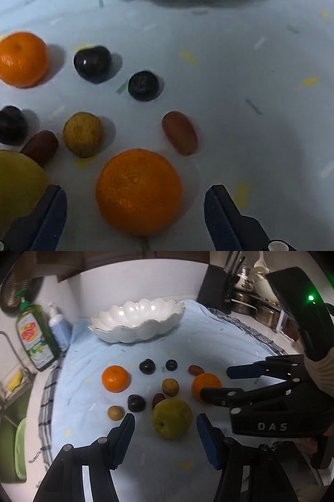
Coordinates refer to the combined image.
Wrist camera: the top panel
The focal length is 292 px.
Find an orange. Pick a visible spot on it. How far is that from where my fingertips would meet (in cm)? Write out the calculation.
Where the fingertips would meet: at (137, 191), depth ≈ 12.9 cm
Orange: at (139, 192), depth ≈ 12.8 cm
Forward = object depth - fingertip depth = 12.8 - 12.9 = -0.1 cm
Right of the fingertips ≈ 0.1 cm
Down from the fingertips ≈ 0.0 cm
Distance = sqrt(forward^2 + right^2 + down^2) = sqrt((-0.1)^2 + 0.1^2 + 0.0^2) = 0.1 cm
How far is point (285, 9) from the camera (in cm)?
25.2
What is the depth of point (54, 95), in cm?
21.4
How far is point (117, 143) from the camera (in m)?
0.183
